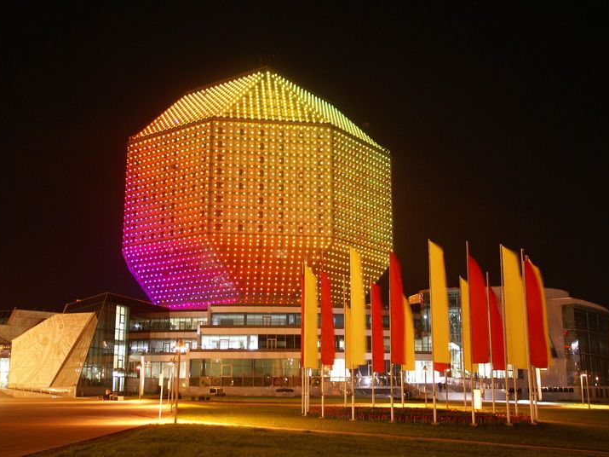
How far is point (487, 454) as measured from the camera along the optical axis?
23.3 m

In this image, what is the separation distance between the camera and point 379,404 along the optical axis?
53.5 m

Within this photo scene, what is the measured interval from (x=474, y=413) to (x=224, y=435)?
1381 cm

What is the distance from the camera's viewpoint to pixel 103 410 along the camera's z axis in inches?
1836

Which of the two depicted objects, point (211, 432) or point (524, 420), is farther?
point (524, 420)

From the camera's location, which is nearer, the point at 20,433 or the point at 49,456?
the point at 49,456

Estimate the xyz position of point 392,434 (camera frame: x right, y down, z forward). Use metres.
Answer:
(3.66, 8.57, 29.65)

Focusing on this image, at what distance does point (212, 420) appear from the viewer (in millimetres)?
36229

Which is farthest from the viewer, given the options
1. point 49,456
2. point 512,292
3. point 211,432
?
point 512,292

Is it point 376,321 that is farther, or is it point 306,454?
point 376,321

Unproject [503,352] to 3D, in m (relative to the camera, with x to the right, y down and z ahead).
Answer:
(10.80, 6.72, 38.47)

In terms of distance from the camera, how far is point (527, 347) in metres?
34.5

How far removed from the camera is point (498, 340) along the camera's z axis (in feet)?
127

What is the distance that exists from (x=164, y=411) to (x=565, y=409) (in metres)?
30.5

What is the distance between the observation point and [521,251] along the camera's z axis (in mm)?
37115

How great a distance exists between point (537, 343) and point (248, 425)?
14.4 m

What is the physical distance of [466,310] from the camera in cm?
4040

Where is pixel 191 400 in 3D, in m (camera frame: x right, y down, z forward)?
(-10.14, 15.38, 64.03)

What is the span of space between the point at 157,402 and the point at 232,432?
33.1m

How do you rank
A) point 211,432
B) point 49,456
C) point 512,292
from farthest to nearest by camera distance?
point 512,292
point 211,432
point 49,456

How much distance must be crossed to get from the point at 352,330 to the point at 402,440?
1161cm

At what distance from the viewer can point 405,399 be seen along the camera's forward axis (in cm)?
7229

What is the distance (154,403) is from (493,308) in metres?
29.6
